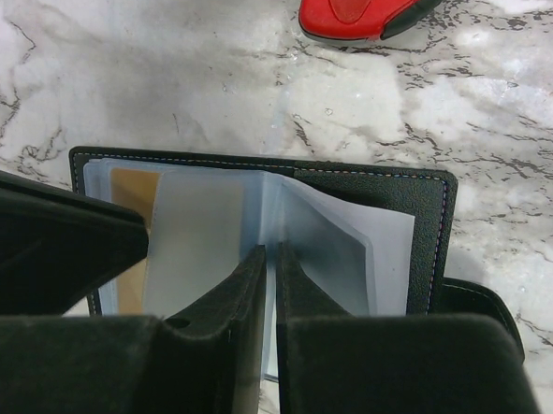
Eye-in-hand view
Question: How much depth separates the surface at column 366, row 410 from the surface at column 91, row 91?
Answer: 128 mm.

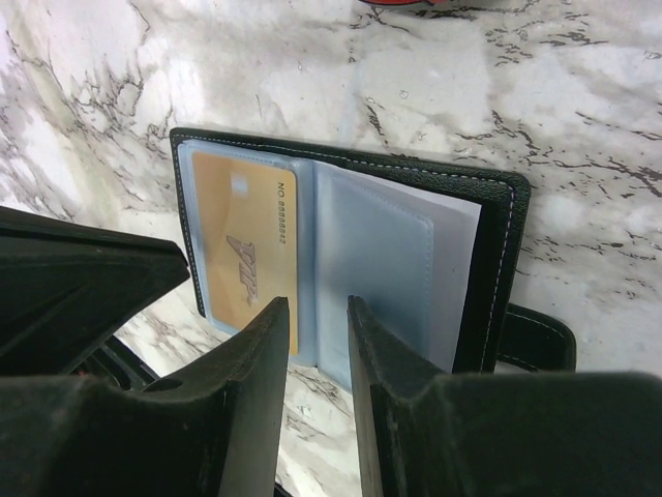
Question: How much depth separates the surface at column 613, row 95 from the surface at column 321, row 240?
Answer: 59 mm.

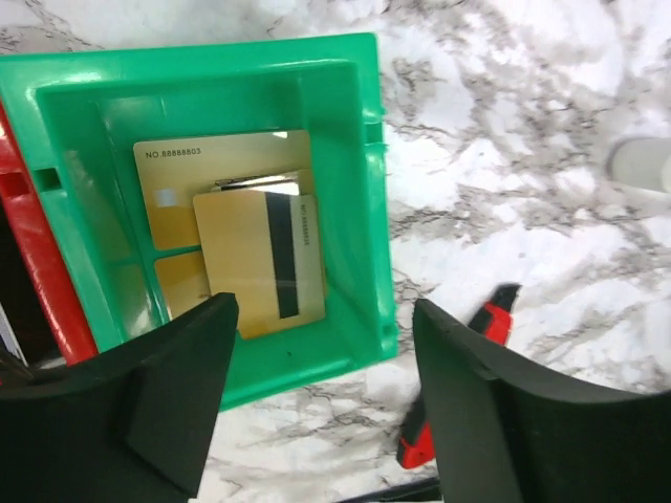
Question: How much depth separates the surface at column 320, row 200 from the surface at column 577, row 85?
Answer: 52 mm.

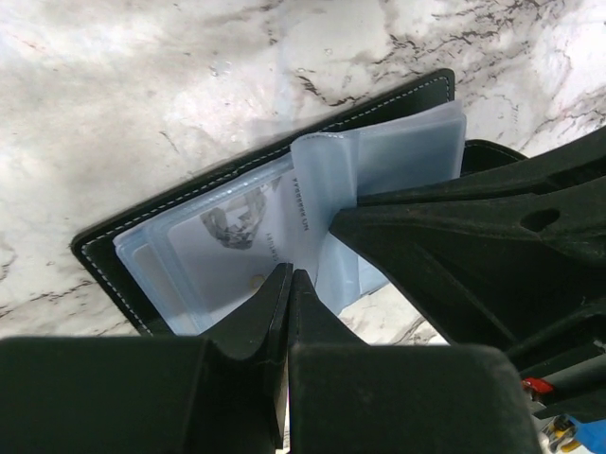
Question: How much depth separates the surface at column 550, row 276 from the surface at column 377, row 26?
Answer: 25 mm.

